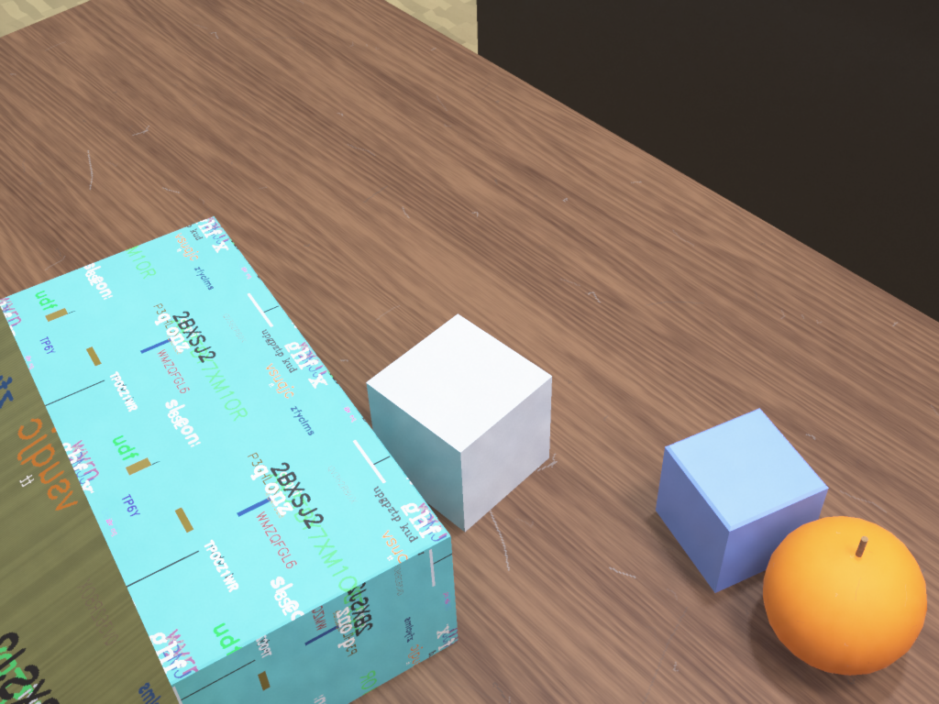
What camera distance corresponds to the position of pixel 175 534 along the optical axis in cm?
42.0

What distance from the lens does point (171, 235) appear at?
0.53m

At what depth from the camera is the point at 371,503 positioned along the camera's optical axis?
1.400 ft

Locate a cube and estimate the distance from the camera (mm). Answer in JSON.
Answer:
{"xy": [463, 419], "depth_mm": 479}

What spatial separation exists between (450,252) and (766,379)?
7.20 inches

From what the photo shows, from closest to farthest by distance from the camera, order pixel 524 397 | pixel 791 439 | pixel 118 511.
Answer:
pixel 118 511 < pixel 524 397 < pixel 791 439

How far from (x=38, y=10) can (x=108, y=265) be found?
71.89 inches

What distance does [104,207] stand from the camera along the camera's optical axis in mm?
670

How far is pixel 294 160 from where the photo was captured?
695 millimetres

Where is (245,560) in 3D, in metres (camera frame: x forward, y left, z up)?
(0.411, 0.079, -0.074)

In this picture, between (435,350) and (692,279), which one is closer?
(435,350)

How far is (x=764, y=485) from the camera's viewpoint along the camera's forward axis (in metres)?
0.46

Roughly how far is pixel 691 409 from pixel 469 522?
12.4cm

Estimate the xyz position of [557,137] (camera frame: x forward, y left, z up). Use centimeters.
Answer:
(70.3, -5.3, 13.0)

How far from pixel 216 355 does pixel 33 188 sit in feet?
0.89

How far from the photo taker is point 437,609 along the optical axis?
0.45 meters

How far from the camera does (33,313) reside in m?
0.50

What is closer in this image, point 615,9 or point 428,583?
point 428,583
